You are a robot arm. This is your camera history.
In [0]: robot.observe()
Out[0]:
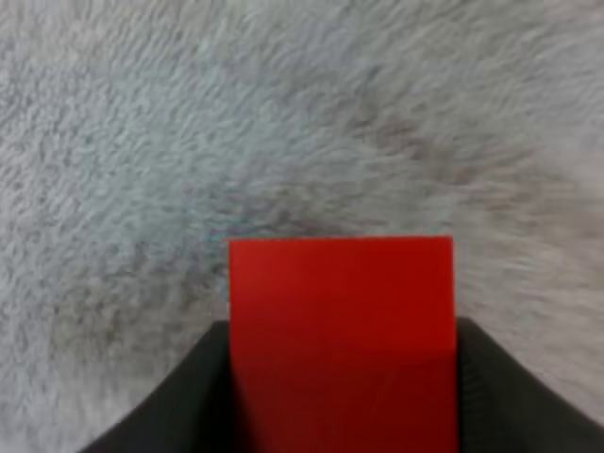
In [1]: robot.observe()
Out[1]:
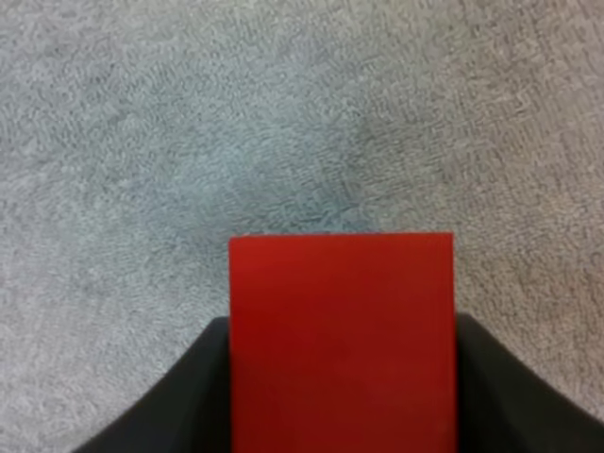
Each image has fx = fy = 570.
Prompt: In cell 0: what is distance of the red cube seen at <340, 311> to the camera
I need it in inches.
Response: 4.2 inches

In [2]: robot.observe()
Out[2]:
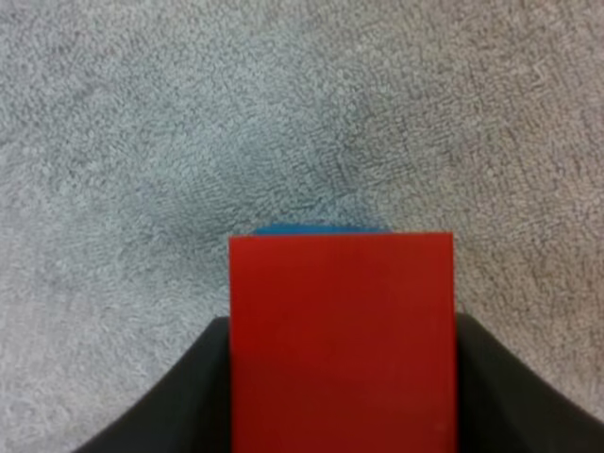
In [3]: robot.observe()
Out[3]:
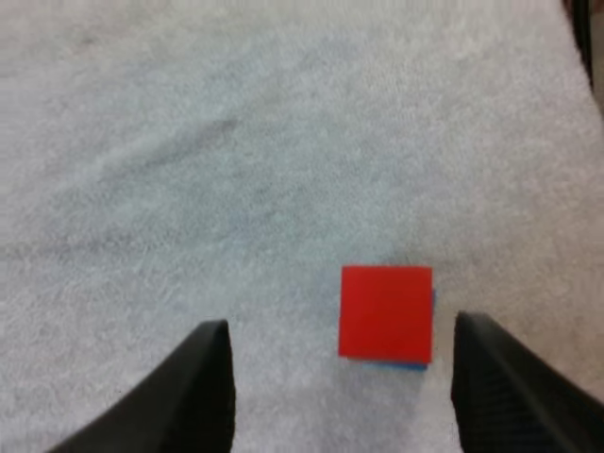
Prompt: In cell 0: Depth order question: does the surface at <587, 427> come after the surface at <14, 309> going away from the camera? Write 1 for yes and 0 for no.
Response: 0

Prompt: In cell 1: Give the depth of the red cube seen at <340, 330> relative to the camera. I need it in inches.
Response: 4.3 inches

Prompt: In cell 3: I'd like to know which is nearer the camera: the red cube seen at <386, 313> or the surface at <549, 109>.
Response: the red cube seen at <386, 313>

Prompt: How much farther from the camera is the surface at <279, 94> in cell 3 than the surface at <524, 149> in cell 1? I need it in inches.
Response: 6.1 inches

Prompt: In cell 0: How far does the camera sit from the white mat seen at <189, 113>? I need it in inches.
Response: 5.8 inches

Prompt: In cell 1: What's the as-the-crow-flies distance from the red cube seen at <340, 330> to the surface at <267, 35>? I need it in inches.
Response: 5.3 inches

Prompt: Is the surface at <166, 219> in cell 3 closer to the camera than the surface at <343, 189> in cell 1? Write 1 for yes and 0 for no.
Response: 0

